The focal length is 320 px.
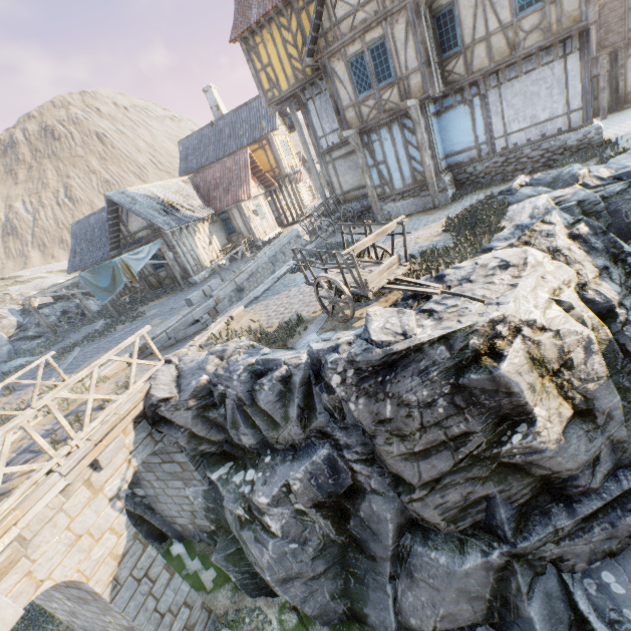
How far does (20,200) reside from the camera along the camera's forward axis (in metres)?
73.5

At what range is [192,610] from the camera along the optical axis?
7997 mm

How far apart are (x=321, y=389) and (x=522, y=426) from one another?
344 cm

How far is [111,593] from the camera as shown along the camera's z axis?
256 inches

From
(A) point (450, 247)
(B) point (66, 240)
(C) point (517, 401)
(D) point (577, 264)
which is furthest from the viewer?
(B) point (66, 240)

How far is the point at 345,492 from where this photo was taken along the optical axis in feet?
22.1

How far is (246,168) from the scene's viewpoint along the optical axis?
2205 cm

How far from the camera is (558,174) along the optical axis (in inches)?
375

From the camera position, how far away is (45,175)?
251 feet

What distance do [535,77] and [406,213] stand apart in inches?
246

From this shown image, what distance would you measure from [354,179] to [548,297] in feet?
45.3

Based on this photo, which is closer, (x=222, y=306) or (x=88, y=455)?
(x=88, y=455)

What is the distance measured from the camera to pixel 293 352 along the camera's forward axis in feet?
21.8

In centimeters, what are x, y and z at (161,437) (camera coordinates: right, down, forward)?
(-395, 313, 821)

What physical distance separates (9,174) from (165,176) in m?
39.3

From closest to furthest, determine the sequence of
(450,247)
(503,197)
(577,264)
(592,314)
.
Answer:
(592,314), (577,264), (450,247), (503,197)

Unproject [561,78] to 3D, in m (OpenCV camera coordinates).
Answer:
(8.64, -8.32, 11.27)

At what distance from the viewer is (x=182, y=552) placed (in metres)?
11.0

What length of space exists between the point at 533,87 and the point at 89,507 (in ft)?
59.8

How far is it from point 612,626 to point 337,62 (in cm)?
1813

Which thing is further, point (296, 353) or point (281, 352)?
point (281, 352)

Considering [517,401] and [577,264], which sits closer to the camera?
[517,401]

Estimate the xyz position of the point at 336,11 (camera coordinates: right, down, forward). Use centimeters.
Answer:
(78, -1134, 1196)
